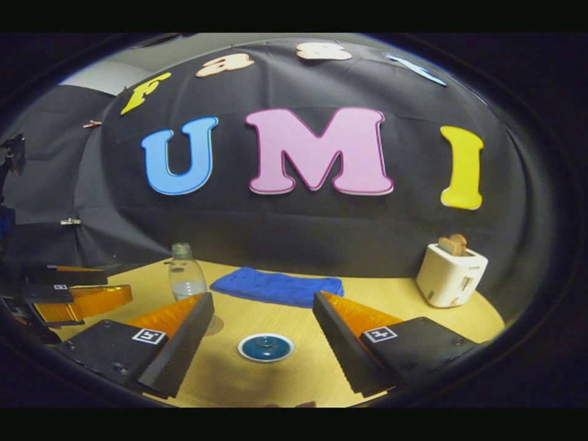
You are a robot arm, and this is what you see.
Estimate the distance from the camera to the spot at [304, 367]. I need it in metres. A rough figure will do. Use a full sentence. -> From the viewpoint of this photo, the spot at [304, 367] is 0.23 m away.
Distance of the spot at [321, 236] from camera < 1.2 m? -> Yes
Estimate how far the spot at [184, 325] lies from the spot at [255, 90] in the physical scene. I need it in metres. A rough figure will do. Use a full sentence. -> The estimated distance from the spot at [184, 325] to the spot at [255, 90] is 0.77 m.
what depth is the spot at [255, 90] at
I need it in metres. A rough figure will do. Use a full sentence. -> The spot at [255, 90] lies at roughly 0.55 m from the camera.
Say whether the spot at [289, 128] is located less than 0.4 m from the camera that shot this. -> No
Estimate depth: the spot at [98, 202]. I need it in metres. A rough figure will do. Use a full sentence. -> Relative to the camera, the spot at [98, 202] sits at a depth of 0.61 m.
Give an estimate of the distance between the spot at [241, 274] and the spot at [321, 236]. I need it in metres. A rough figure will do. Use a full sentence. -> The estimated distance from the spot at [321, 236] to the spot at [241, 274] is 0.29 m.
